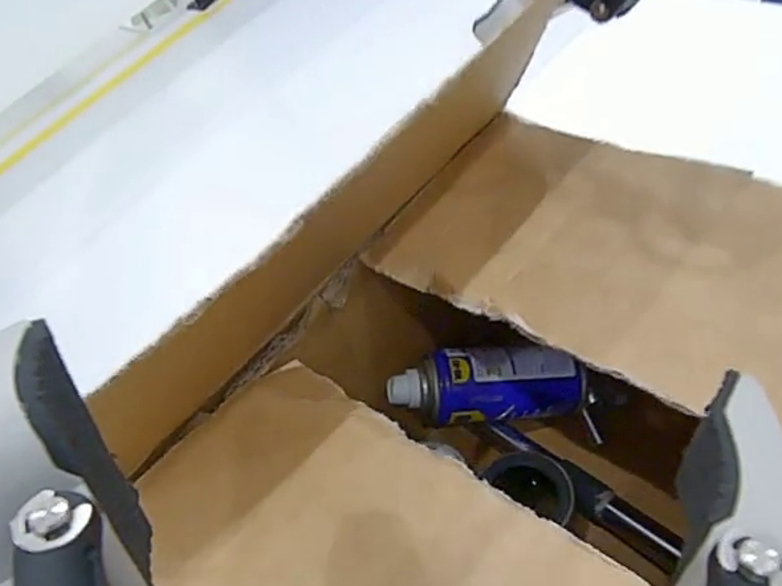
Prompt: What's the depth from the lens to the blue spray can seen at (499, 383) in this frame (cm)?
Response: ~36.0cm.

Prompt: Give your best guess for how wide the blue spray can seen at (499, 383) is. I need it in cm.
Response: ~4.5cm.

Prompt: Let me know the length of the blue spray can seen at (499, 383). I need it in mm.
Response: ~116mm.

